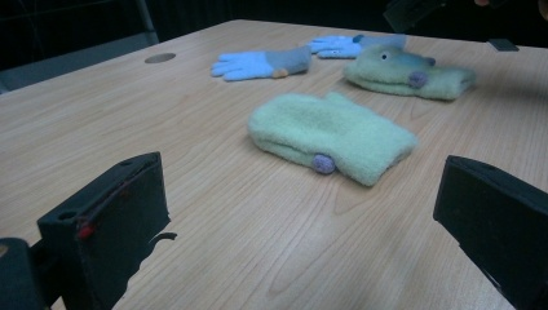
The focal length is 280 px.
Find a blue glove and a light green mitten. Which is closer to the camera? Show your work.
Blue glove: at (242, 66), depth ≈ 35.8 cm
Light green mitten: at (322, 132), depth ≈ 20.0 cm
Compare the depths: 20.0 < 35.8
Answer: light green mitten
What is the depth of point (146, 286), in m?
0.138
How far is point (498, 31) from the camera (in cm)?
40.3
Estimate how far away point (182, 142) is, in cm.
24.1
